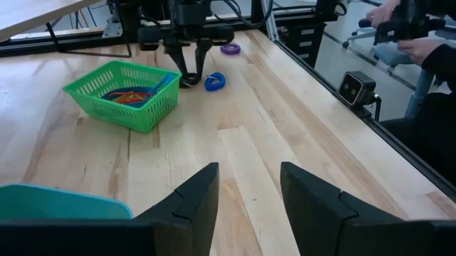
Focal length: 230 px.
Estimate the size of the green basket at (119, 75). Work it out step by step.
True size ≈ 16.3 cm
Edge pixels: (71, 83), (175, 105)
Size in the image = sqrt((175 - 71)^2 + (105 - 83)^2) = 106 px
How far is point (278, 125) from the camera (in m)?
0.36
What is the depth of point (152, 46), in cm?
43.4
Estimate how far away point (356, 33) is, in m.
2.80
